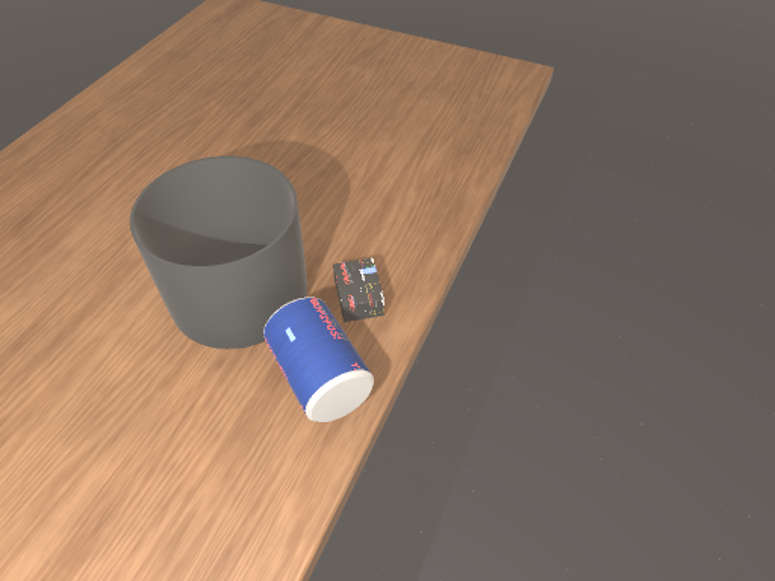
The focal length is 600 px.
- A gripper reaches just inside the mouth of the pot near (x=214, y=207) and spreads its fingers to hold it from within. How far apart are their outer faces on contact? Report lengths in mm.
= 158
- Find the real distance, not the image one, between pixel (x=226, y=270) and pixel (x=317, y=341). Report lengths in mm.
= 108
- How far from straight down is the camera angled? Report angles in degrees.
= 39
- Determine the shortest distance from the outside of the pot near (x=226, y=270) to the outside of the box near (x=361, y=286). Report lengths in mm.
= 32
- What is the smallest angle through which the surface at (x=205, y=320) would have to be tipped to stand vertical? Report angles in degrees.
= 1
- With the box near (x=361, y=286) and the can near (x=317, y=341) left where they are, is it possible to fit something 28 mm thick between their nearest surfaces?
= No.
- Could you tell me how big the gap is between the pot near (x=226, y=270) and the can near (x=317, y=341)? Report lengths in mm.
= 15
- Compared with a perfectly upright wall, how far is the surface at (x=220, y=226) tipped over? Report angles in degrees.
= 2
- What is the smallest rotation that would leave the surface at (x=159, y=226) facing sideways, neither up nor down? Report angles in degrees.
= 0
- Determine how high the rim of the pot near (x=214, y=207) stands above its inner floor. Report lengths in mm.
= 132
